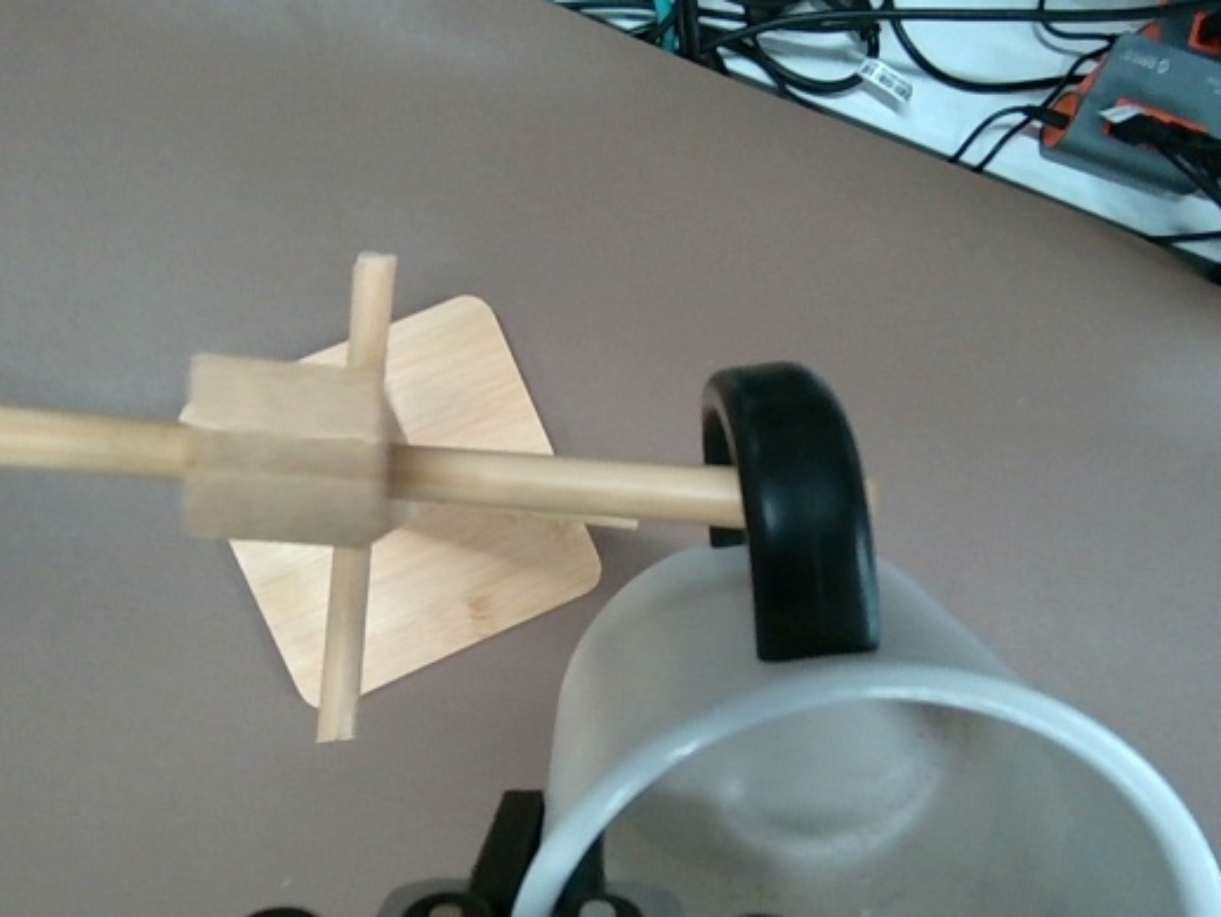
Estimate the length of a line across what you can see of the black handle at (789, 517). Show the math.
Real size ~ 4.0 cm
Endpoints: (772, 363), (805, 656)
Apparent size = sqrt((805 - 772)**2 + (656 - 363)**2) = 295 px
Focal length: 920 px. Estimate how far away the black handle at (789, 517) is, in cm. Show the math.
Depth = focal length * real size / apparent size = 920 * 4.0 / 295 = 12.5 cm
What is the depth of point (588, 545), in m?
0.469
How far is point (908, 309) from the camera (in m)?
0.506
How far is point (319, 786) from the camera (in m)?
0.453
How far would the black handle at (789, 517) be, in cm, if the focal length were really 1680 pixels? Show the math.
Depth = focal length * real size / apparent size = 1680 * 4.0 / 295 = 22.8 cm
